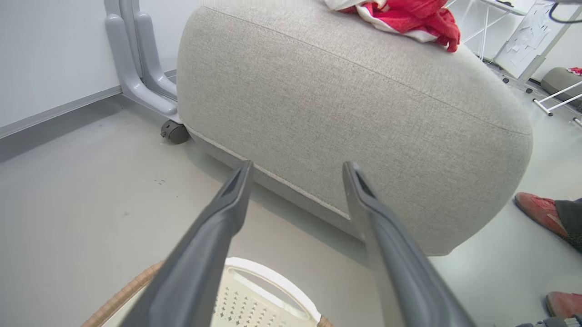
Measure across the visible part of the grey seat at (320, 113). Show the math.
True span: about 50.6 cm
Opposite edges: (177, 69), (522, 175)
Span in the image = sqrt((522 - 177)^2 + (175 - 69)^2) = 361 px
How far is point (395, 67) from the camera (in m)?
0.266
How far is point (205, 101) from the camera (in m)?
0.356
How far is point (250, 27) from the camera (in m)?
0.297
